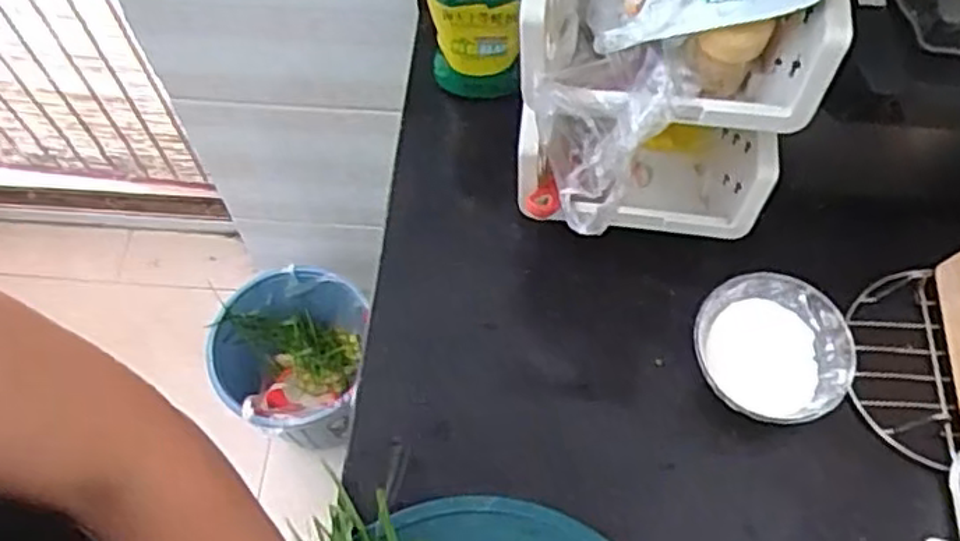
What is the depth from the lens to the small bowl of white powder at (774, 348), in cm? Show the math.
Edge pixels: (693, 346), (855, 346)
Actual size across the line of sight: about 13.2 cm
Size in pixels = 855 - 693 = 162 px
Focal length: about 810 px
Depth = focal length * actual size / size in pixels = 810 * 13.2 / 162 = 66.0 cm
